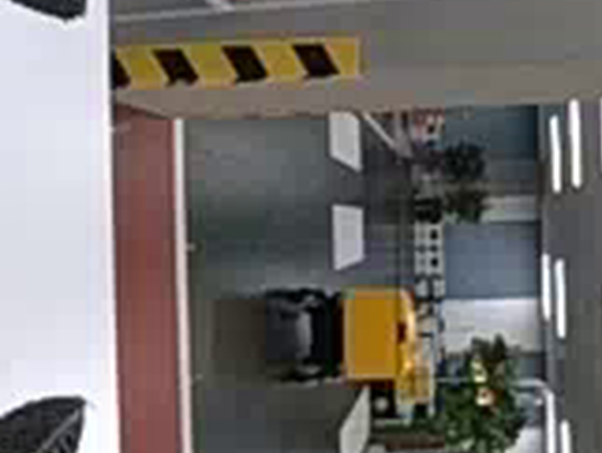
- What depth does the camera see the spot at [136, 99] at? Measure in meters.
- I'd say 2.575 m.
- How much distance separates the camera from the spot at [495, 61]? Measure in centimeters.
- 203.8 cm.
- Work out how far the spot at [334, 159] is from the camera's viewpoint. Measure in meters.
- 6.899 m or so.
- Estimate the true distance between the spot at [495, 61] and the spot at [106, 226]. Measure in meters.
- It comes to 1.638 m.
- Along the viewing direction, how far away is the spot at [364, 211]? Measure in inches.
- It's about 343.5 in away.
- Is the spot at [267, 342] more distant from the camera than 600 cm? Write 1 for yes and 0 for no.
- 0
